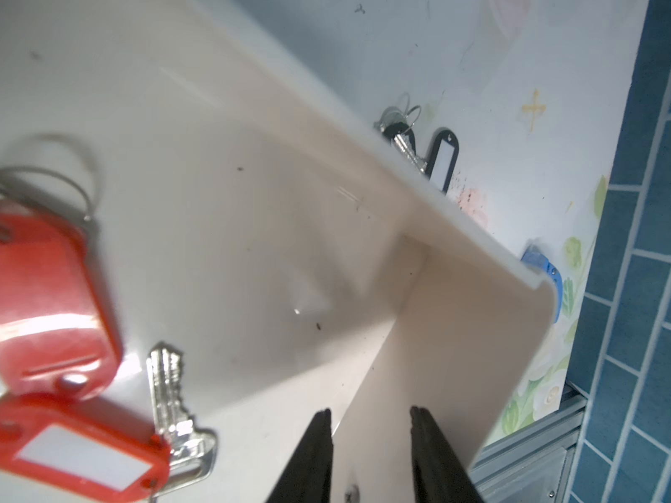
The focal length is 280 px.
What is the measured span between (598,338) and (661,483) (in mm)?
148

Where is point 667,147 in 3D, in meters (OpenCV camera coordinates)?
(0.331, -0.098, 0.251)

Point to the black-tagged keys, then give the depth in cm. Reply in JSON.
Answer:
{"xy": [441, 158], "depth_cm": 18.7}

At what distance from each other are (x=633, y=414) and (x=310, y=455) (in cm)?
42.7

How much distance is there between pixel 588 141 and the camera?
0.229 m

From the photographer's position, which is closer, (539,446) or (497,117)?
(497,117)

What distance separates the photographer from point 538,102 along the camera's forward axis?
7.98 inches

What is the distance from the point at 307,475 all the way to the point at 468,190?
19.5 cm

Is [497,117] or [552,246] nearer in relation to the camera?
[497,117]

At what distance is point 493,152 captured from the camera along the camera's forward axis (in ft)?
0.660

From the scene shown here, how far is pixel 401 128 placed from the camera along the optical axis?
0.173 m

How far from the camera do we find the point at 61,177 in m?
0.112

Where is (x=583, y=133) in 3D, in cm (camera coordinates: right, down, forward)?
(21.4, -9.5, 22.5)

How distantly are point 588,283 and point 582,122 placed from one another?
203 millimetres

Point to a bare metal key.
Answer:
(167, 391)

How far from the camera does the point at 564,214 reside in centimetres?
24.1

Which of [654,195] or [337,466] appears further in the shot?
[654,195]

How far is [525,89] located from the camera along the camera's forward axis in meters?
0.197

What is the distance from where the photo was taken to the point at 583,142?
0.227 m
